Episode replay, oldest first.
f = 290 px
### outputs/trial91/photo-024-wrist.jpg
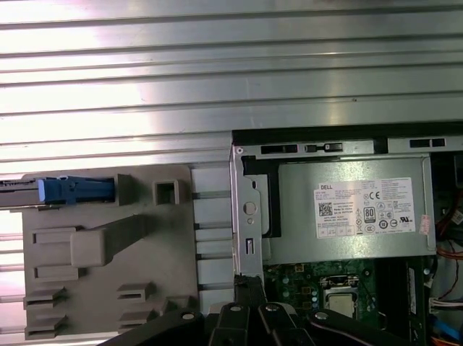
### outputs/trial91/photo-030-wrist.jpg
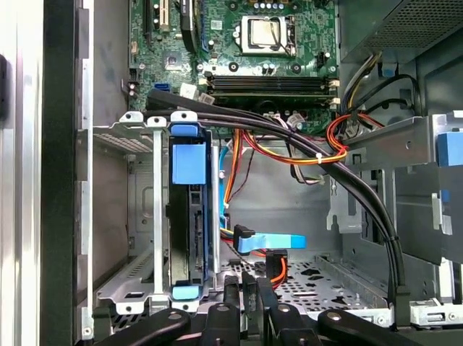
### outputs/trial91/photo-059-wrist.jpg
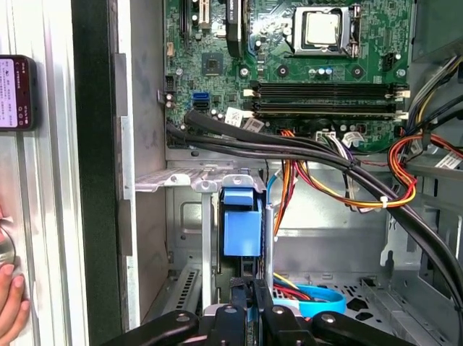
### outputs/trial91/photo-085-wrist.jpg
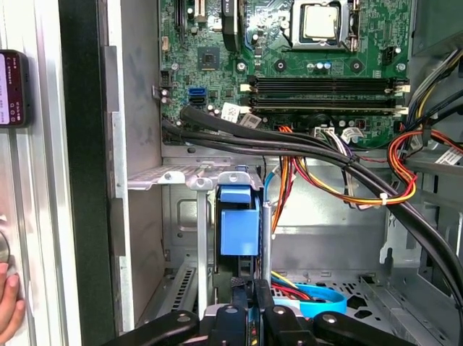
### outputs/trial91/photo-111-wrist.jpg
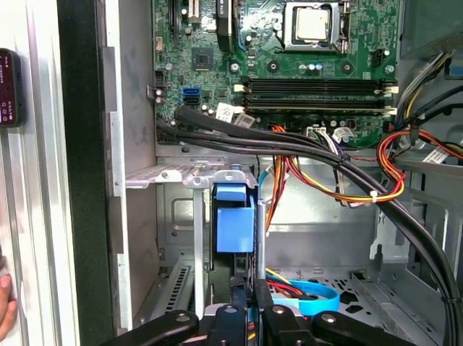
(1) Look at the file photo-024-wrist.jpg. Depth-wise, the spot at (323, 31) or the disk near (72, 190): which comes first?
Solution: the disk near (72, 190)
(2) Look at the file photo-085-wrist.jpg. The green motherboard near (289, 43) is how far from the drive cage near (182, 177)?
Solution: 7.8 inches
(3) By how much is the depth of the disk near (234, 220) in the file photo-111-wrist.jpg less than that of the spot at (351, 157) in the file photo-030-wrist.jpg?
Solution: 5.8 inches
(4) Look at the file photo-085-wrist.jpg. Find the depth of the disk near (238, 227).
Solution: 6.3 inches
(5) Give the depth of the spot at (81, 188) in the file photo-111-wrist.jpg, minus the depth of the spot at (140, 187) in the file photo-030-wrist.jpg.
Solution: -7.4 inches
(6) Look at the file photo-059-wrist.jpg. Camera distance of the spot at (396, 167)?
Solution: 10.2 inches
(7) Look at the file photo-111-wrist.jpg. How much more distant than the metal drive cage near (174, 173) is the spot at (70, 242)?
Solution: 6.6 inches
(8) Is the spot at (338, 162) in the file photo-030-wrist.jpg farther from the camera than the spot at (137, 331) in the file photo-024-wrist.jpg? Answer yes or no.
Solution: yes
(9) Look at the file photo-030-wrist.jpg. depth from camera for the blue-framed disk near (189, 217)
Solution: 7.4 inches
